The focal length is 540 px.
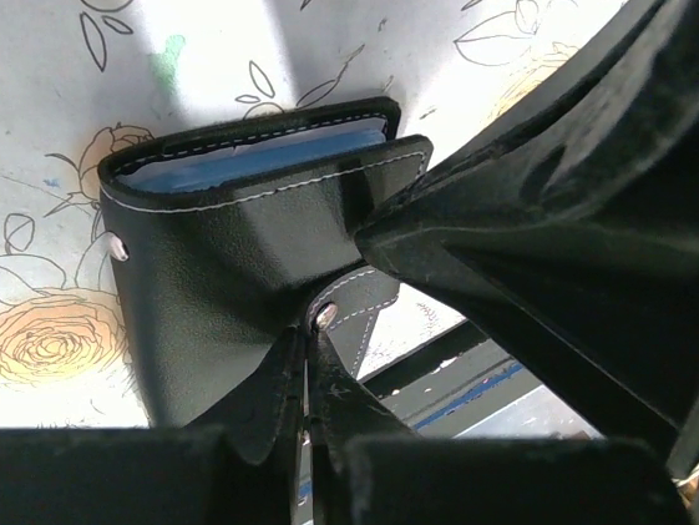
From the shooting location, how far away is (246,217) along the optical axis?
0.369 ft

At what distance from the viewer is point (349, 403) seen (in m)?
0.089

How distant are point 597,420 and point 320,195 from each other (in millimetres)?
71

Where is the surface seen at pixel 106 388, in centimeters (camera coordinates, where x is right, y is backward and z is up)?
(-7.3, -15.6, -3.8)

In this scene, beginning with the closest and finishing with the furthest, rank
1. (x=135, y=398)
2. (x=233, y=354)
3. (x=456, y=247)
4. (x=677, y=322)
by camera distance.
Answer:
(x=677, y=322), (x=456, y=247), (x=233, y=354), (x=135, y=398)

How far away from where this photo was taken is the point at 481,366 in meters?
0.303

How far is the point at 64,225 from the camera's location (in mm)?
110

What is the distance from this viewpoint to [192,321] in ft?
0.415

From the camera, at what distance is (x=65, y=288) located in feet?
0.401

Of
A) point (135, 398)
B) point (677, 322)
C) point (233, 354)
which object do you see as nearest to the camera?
point (677, 322)

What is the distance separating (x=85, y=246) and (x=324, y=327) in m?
0.065

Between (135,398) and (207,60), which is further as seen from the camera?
(135,398)

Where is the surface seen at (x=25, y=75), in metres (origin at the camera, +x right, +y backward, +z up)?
(-0.055, -0.087, 0.032)

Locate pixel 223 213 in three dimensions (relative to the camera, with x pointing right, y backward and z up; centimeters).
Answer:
(-2.6, -10.8, 1.0)

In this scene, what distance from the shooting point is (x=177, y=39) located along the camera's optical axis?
0.313 feet

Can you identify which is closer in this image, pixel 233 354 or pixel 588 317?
pixel 588 317

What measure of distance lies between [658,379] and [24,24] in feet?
0.366

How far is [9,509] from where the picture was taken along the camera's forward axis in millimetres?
29

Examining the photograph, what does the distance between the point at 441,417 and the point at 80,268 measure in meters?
0.250

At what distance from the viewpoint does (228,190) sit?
0.106 metres

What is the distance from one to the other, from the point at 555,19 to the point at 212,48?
90 millimetres

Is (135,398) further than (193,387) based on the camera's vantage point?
Yes

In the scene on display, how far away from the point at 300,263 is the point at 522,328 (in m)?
0.053
